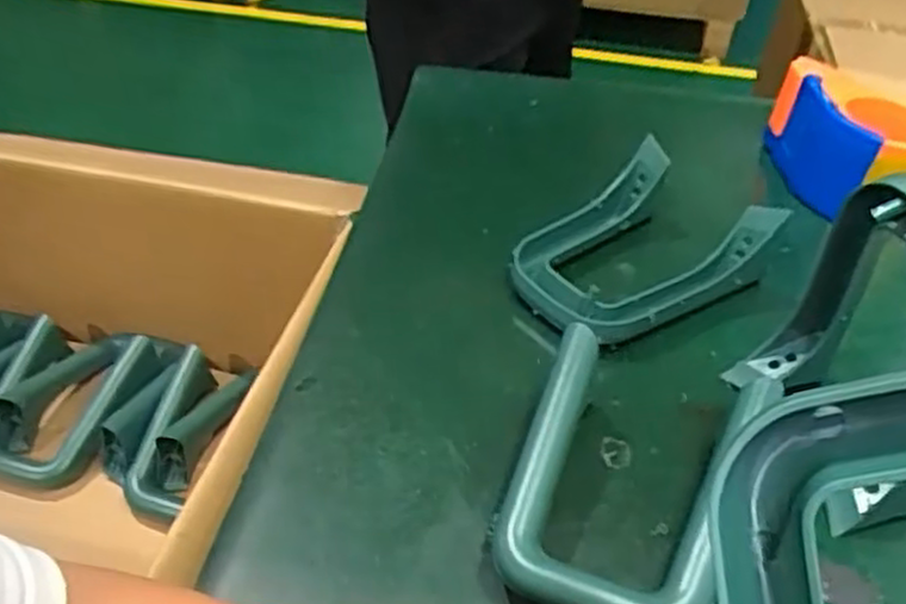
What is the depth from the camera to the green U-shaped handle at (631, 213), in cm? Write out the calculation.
Edge pixels: (512, 286), (790, 213)
True size parallel to the image plane ~ 20.2 cm
Size in the image = sqrt((790 - 512)**2 + (286 - 213)**2) = 287 px
Focal length ~ 840 px
Distance from the camera = focal length * true size / size in the image = 840 * 20.2 / 287 = 59.1 cm
